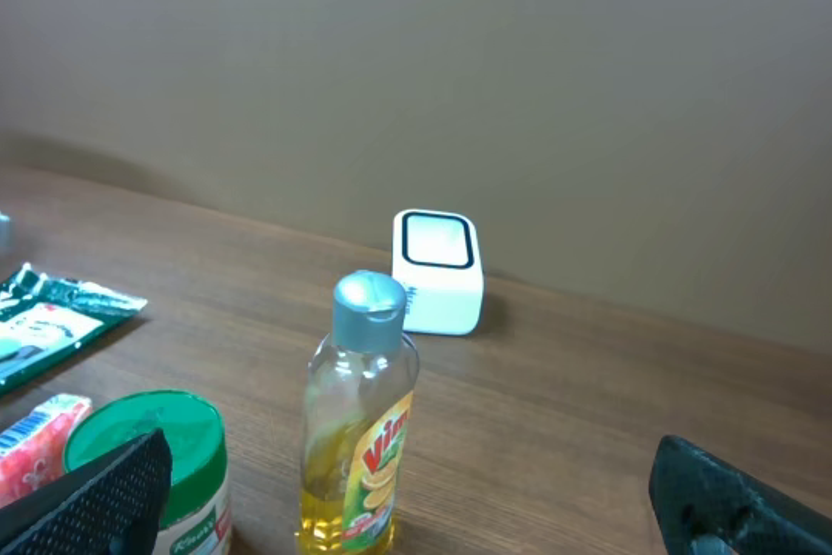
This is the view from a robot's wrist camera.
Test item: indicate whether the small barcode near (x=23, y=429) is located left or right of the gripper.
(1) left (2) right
1
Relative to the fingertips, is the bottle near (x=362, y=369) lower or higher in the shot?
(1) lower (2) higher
2
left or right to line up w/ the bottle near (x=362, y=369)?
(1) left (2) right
1
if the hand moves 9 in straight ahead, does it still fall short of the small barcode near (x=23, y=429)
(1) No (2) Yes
1
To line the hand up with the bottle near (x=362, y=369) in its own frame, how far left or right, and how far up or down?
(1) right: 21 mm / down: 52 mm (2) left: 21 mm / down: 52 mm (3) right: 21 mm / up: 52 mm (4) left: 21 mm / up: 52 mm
2
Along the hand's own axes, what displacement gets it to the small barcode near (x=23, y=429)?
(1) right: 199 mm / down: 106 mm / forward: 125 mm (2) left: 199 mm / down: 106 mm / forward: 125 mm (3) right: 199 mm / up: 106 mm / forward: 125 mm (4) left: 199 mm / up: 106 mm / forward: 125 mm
2
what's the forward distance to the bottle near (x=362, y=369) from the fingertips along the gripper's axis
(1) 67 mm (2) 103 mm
2
